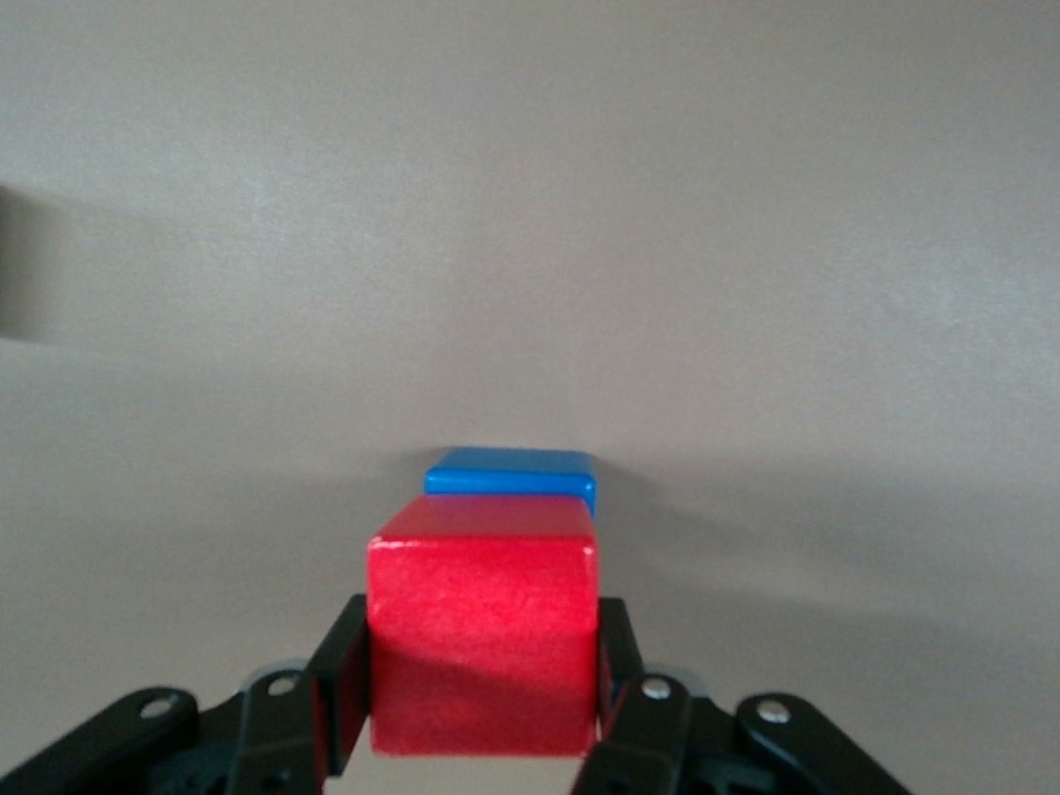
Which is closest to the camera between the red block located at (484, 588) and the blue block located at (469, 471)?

red block

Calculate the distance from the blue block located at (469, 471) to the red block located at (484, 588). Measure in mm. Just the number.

56

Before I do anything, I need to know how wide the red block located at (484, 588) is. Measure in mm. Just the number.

50

